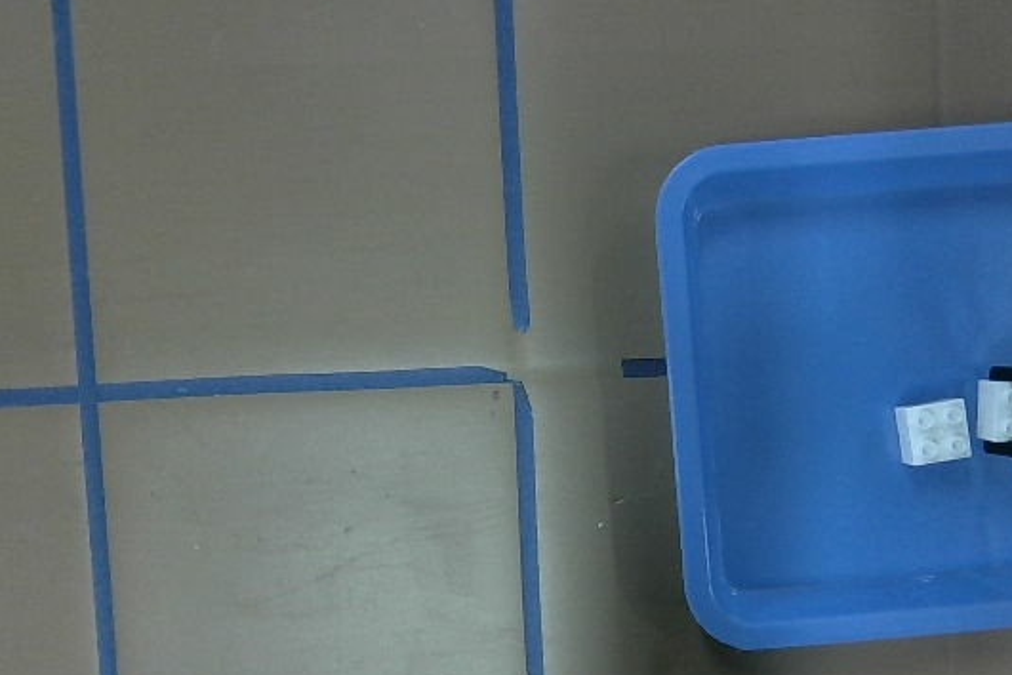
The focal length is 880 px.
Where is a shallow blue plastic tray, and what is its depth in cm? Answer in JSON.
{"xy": [850, 275], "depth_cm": 49.3}
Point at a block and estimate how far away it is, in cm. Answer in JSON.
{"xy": [932, 428], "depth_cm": 47.9}
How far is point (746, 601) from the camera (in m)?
0.498
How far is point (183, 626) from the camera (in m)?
0.502
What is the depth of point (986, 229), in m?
0.493
